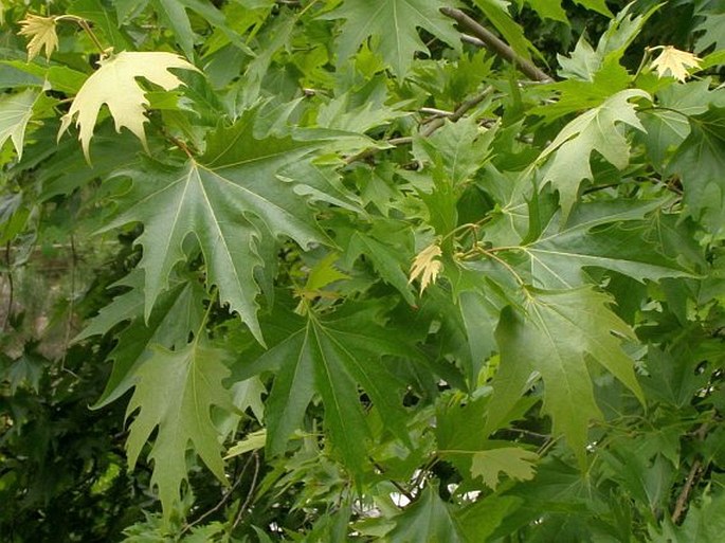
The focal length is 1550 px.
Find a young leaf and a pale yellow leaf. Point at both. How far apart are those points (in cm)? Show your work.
Young leaf: pixel (179, 415), depth ~ 130.6 cm
Pale yellow leaf: pixel (122, 92), depth ~ 117.8 cm
Offset in the image plane ~ 25.9 cm
Depth offset = 130.6 - 117.8 = 12.8 cm
Distance = sqrt(offset in the image plane**2 + depth offset**2) = sqrt(25.9**2 + 12.8**2) = 28.9 cm
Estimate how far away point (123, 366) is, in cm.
138.0
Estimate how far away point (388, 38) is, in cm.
154.5
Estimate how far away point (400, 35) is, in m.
1.542
